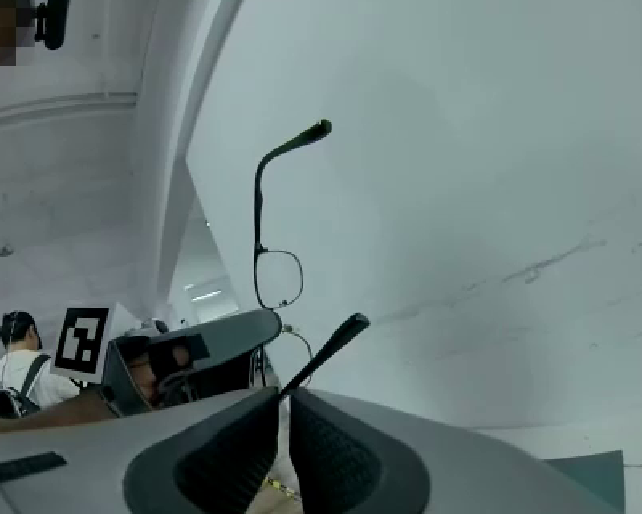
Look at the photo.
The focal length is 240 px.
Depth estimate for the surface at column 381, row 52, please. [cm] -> ~38.7 centimetres
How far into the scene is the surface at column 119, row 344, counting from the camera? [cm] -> ~13.2 centimetres
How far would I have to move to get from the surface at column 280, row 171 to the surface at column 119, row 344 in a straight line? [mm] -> ~614 millimetres
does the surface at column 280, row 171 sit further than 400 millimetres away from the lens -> Yep
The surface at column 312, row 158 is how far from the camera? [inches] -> ~22.5 inches
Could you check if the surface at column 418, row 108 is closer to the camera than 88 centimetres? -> Yep
